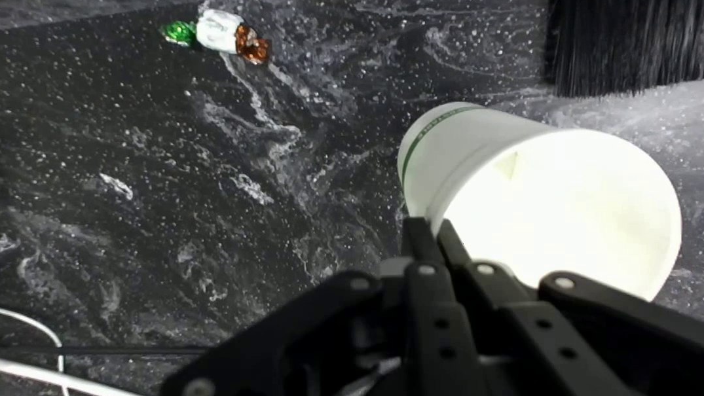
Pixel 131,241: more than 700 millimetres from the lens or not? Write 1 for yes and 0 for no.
0
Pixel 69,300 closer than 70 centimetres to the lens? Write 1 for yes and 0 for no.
1
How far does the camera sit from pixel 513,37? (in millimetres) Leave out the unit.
258
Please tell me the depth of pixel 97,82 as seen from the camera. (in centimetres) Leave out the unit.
27.7
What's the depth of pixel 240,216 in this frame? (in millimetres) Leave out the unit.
310
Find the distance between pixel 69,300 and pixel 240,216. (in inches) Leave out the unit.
6.0
